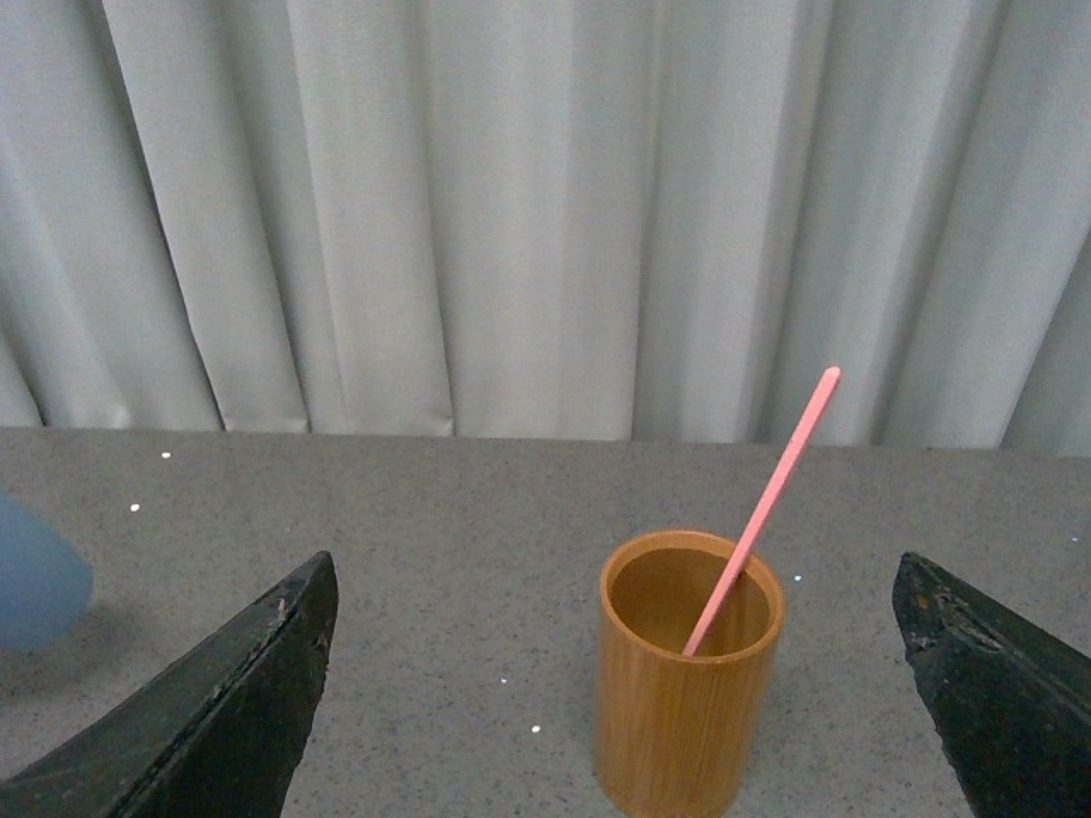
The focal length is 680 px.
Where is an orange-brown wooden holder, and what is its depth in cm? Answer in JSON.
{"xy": [675, 716], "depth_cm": 29.3}
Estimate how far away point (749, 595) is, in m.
0.321
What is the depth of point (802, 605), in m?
0.465
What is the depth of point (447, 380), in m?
0.636
